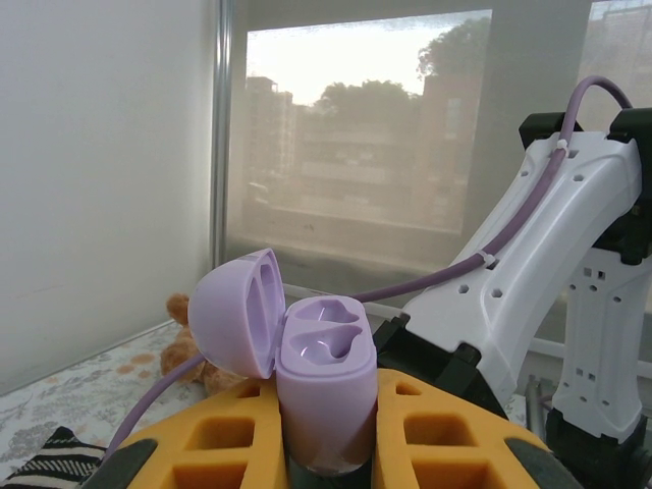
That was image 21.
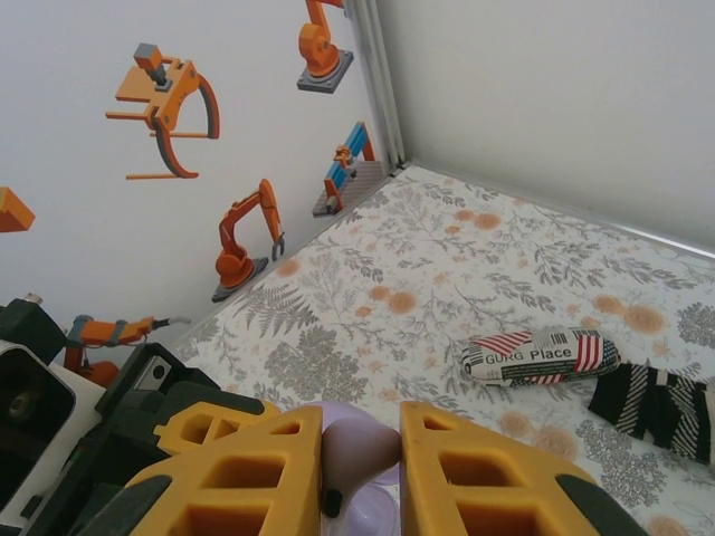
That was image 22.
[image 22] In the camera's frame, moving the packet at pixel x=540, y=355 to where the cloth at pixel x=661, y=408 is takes 0.102 metres to the right, 0.043 metres down and 0.046 metres back.
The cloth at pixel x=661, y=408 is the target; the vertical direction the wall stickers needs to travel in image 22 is down.
